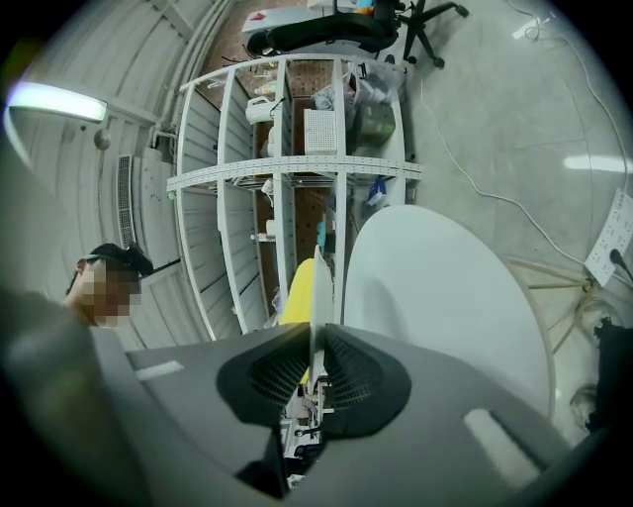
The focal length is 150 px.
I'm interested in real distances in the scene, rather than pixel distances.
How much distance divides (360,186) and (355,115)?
0.636 meters

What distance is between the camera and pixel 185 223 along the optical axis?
3.116 feet

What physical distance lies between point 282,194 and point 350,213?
74.9cm

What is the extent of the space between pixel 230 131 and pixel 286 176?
1.969 ft

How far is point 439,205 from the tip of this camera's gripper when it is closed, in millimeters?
974

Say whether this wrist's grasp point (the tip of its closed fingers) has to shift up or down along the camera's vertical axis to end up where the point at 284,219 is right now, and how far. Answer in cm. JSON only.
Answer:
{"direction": "up", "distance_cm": 27.6}

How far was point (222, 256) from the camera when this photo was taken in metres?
1.516

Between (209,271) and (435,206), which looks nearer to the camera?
(435,206)

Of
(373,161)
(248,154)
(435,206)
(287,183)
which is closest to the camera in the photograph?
(435,206)

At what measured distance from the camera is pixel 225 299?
4.982 ft

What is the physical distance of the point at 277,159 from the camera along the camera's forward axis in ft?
2.739

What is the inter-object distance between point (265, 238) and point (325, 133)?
0.823 metres

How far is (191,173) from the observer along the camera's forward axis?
32.75 inches

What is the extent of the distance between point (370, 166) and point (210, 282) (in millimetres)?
1697

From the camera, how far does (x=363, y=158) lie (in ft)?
2.714

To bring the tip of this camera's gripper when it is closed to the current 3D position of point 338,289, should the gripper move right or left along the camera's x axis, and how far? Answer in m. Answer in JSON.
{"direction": "right", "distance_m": 0.157}

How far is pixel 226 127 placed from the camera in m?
0.786

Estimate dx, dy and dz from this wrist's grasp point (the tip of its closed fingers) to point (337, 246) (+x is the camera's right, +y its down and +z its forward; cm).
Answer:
(13.6, -8.8, 88.7)

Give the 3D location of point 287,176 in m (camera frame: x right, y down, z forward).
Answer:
(-0.248, -0.594, 1.109)

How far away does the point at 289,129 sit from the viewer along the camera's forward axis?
113.5cm

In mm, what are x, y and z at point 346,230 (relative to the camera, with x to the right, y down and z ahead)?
(279, -209, 1463)

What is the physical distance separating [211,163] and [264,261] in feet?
3.942

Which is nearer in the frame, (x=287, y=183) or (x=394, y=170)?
(x=394, y=170)

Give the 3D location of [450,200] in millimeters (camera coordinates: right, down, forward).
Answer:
(699, -269, 620)

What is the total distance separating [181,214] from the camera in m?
0.897

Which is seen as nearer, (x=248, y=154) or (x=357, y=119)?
(x=357, y=119)

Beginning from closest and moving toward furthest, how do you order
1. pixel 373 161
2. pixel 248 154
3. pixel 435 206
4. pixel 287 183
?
pixel 435 206 → pixel 373 161 → pixel 287 183 → pixel 248 154
